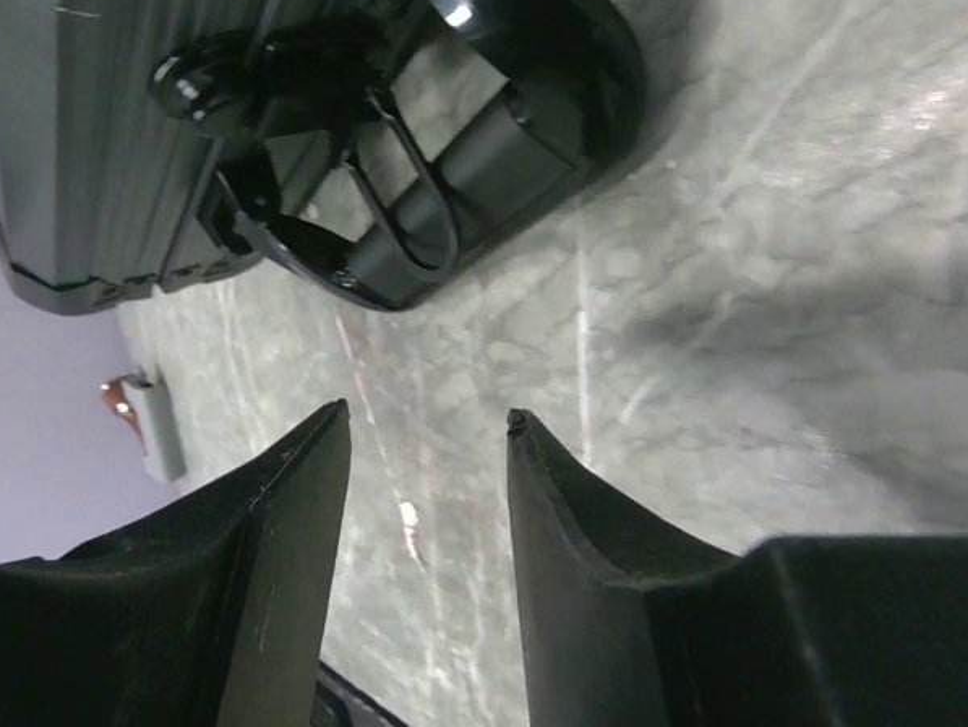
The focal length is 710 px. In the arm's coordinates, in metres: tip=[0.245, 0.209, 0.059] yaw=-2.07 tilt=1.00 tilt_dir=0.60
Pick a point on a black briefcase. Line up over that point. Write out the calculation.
Black briefcase: at (169, 77)
Going straight down, the gripper lands at: (587, 358)
Gap right in the picture ≈ -0.056 m
Gap up in the picture ≈ 0.066 m
Picture right, in the arm's axes = (cos(yaw), sin(yaw)) = (cos(-2.07), sin(-2.07)) = (-0.479, -0.878)
Picture up, in the arm's axes = (-sin(yaw), cos(yaw)) = (0.878, -0.479)
Move = gap right × picture right + gap up × picture up = -0.056 × (-0.479, -0.878) + 0.066 × (0.878, -0.479) = (0.085, 0.018) m
New position = tip + move = (0.245, 0.209) + (0.085, 0.018) = (0.330, 0.227) m
Length of the move = √(0.085² + 0.018²) = 0.087 m
Lined up before moving (within 0.02 m)? 0.087 ≥ 0.02, so no
